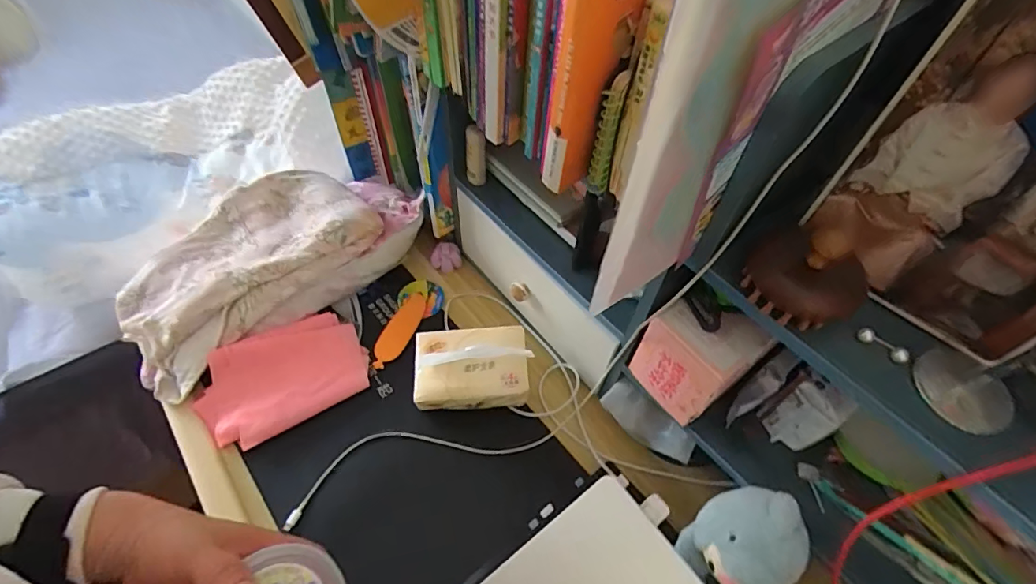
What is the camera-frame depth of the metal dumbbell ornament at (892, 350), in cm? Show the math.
Opposite edges: (857, 331), (910, 361)
Physical size across the view ≈ 4.0 cm
Size in pixels = sqrt((910 - 857)^2 + (361 - 331)^2) = 61 px
Focal length ≈ 490 px
Depth = focal length * physical size / size in pixels = 490 * 4.0 / 61 = 32.1 cm
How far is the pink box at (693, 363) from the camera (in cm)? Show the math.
Opposite edges: (656, 401), (743, 314)
Physical size across the view ≈ 11.9 cm
Size in pixels = sqrt((743 - 656)^2 + (401 - 314)^2) = 123 px
Depth = focal length * physical size / size in pixels = 490 * 11.9 / 123 = 47.4 cm
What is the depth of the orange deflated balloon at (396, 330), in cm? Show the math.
Opposite edges: (420, 294), (376, 369)
Physical size across the view ≈ 12.0 cm
Size in pixels = sqrt((420 - 376)^2 + (369 - 294)^2) = 87 px
Depth = focal length * physical size / size in pixels = 490 * 12.0 / 87 = 67.6 cm
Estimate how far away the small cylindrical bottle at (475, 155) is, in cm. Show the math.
Opposite edges: (474, 124), (476, 186)
Physical size across the view ≈ 7.5 cm
Size in pixels = sqrt((476 - 474)^2 + (186 - 124)^2) = 62 px
Depth = focal length * physical size / size in pixels = 490 * 7.5 / 62 = 59.3 cm
